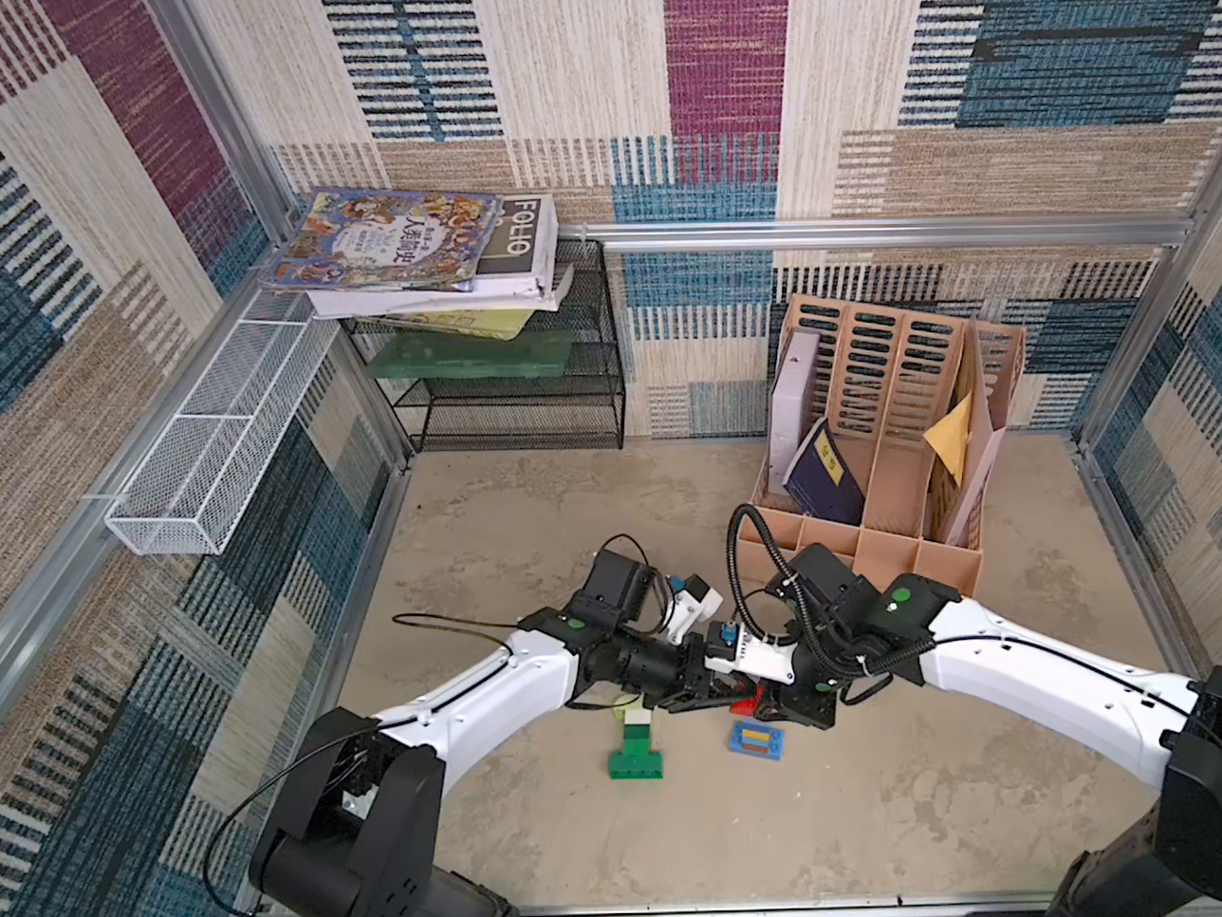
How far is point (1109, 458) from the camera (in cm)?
121.6
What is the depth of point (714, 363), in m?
1.151
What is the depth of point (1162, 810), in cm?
45.2
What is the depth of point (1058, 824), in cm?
83.9
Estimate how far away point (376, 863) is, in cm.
43.2
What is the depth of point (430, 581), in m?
1.064
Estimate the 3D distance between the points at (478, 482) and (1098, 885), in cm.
98.3
